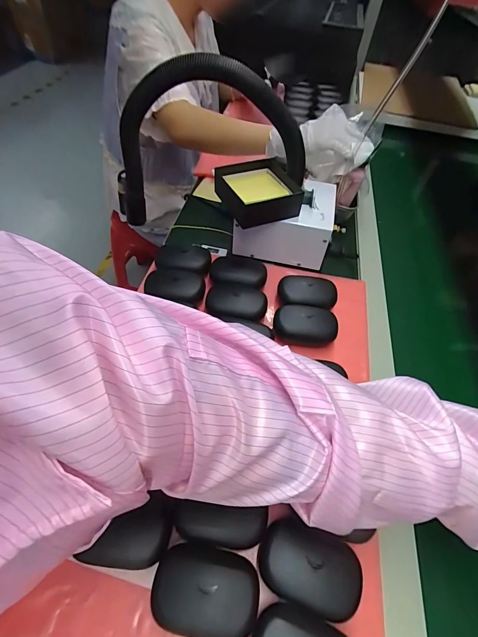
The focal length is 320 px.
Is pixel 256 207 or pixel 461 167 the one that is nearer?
pixel 256 207

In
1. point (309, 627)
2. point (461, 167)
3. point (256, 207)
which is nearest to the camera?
point (309, 627)

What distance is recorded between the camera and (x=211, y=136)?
63.4cm

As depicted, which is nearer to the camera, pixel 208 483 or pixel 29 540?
pixel 29 540

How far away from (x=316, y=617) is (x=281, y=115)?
20.92 inches

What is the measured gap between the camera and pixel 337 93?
3.631 ft

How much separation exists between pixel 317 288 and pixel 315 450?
0.305 meters

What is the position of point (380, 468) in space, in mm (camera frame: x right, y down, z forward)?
(95, 101, 218)

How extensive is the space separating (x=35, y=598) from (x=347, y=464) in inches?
11.43

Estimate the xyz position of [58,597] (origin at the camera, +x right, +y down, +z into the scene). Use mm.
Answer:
(-154, 238, 276)

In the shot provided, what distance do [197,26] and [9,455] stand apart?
1.053 meters

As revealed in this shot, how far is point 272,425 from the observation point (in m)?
0.193

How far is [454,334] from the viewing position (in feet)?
3.849

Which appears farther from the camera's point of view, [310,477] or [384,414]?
[384,414]

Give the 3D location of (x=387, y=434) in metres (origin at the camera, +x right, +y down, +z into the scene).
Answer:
(0.104, 0.081, 0.226)

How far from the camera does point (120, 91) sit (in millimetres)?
768

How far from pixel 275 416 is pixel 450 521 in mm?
194

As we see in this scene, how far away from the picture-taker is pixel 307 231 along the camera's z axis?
49.6cm

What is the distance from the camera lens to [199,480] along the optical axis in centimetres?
18.4

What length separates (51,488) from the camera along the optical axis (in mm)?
130

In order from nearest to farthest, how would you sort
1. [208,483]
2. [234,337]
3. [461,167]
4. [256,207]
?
[208,483]
[234,337]
[256,207]
[461,167]

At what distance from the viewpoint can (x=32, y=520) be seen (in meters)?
0.132

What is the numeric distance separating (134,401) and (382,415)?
17.5 cm
